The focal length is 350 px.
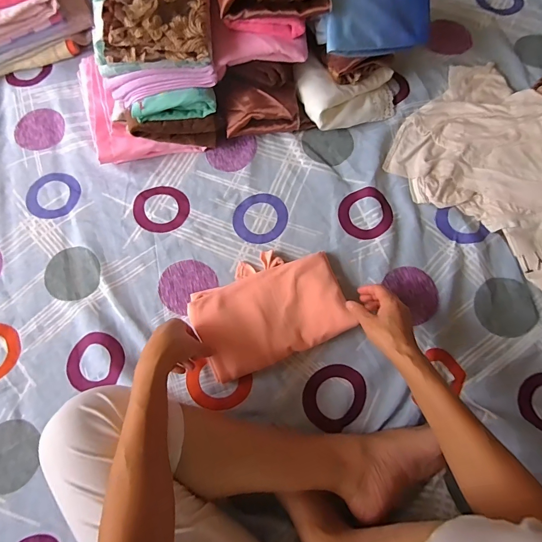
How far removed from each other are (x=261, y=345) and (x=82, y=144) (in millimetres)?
484

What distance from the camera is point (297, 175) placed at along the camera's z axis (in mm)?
622

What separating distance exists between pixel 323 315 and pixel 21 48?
0.731m

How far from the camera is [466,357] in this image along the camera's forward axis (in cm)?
55.4

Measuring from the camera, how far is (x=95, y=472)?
34.3cm

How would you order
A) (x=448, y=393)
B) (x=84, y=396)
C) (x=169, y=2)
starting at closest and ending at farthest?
(x=84, y=396) → (x=448, y=393) → (x=169, y=2)

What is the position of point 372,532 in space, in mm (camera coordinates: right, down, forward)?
(95, 248, 349)

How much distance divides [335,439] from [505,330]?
1.024ft

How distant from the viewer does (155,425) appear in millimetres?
355

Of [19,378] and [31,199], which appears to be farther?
[31,199]

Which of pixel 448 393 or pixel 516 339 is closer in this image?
pixel 448 393

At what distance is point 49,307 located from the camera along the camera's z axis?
0.540m

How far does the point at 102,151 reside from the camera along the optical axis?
22.05 inches

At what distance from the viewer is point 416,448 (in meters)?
0.478

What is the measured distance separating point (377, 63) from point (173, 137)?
1.252 feet

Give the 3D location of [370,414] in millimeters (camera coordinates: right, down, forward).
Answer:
(140, 206, 524)

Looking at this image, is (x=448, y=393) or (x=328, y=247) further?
(x=328, y=247)

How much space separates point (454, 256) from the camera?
0.585 m

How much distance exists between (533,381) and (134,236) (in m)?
0.649

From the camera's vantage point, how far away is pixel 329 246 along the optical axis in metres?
0.592

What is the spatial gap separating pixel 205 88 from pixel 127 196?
223mm

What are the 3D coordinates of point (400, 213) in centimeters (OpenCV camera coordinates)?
(21.6, -9.8, 60.8)

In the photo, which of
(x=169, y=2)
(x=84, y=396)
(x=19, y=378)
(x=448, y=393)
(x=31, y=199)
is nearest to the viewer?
(x=84, y=396)
